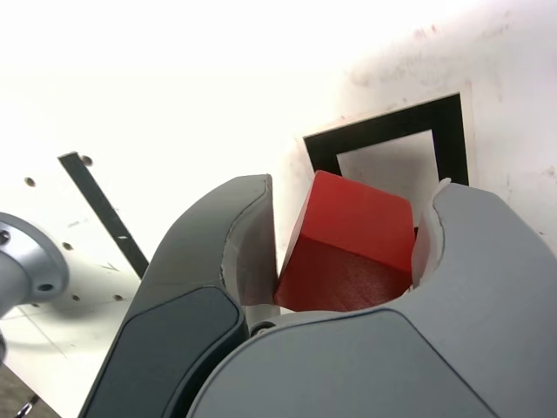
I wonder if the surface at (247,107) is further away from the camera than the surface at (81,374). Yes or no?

no

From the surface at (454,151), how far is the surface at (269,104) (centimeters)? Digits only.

12.4

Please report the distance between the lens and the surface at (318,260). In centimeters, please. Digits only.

11.3

